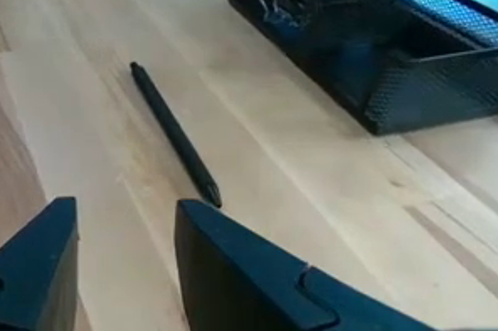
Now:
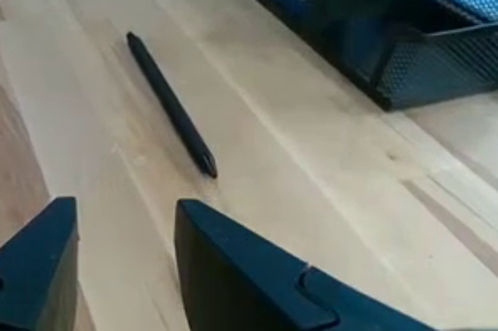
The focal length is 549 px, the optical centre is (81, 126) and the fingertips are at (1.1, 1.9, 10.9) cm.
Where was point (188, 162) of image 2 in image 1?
[193, 191]
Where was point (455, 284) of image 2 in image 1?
[460, 312]
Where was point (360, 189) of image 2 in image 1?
[363, 214]
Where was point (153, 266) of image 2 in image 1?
[159, 296]
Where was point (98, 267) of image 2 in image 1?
[104, 294]
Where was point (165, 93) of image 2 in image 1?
[169, 122]
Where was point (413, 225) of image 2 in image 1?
[416, 252]
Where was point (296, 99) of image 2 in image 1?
[297, 126]
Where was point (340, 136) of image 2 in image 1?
[342, 163]
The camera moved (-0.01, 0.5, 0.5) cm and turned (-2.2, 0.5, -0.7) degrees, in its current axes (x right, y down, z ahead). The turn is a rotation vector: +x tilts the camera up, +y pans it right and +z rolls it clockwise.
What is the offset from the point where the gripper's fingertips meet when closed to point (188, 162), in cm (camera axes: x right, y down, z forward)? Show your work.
Same point in image 1: (193, 191)
Lens distortion: small
With the camera's turn undone = (193, 191) rotated by (2.2, -0.5, 0.7) degrees = (187, 171)
Shift in y = 171 - 162 = 9 px, too small to triangulate
Estimated depth ≈ 29.6 cm
Right of the camera = (x - centre x) × depth / focal length = (188 - 81) × 29.6 / 549 = 5.8 cm
Down from the camera = (y - centre y) × depth / focal length = (162 - 126) × 29.6 / 549 = 1.9 cm
From the fingertips = (right, down, depth) - fingertips = (5.8, 1.9, 29.6) - (1.1, 1.9, 10.9) = (4.7, 0.0, 18.7) cm
If I closed now, would that point be between the fingertips? no
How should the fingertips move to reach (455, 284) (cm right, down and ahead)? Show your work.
Same point in image 1: (460, 312)
Lens distortion: small
With the camera's turn undone = (460, 312) rotated by (2.2, -0.5, 0.7) degrees = (446, 292)
Shift in x = 446 - 455 = -9 px, too small to triangulate
Estimated depth ≈ 23.7 cm
Right of the camera ≈ 16.3 cm
Down from the camera ≈ 7.0 cm
From the fingertips = (right, down, depth) - fingertips = (16.3, 7.0, 23.7) - (1.1, 1.9, 10.9) = (15.2, 5.1, 12.8) cm
If I closed now, would that point be between the fingertips? no
